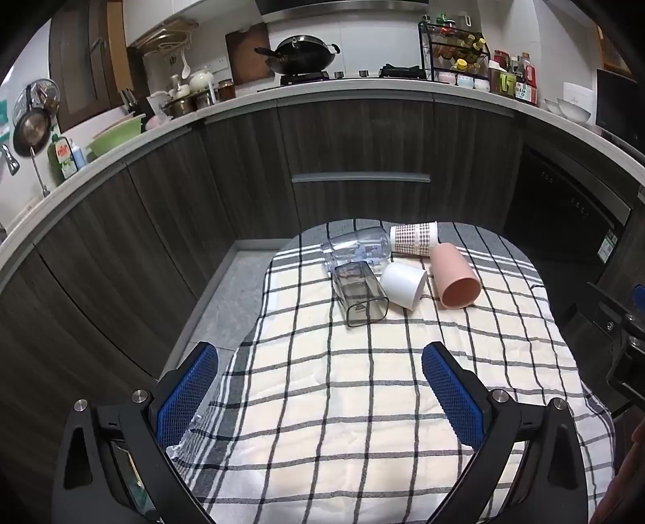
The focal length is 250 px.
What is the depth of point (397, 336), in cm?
36.4
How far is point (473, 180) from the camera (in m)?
0.861
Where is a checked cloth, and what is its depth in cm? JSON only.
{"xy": [325, 423], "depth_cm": 27.8}
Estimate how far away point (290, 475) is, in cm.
22.7
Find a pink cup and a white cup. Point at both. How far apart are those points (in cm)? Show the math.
Pink cup: at (455, 292), depth ≈ 38.5 cm
White cup: at (402, 281), depth ≈ 36.8 cm
Offset across the image ≈ 11.1 cm
Depth offset = 38.5 − 36.8 = 1.7 cm
Straight-line distance = √(offset across the image² + depth offset²) = √(11.1² + 1.7²) = 11.2 cm
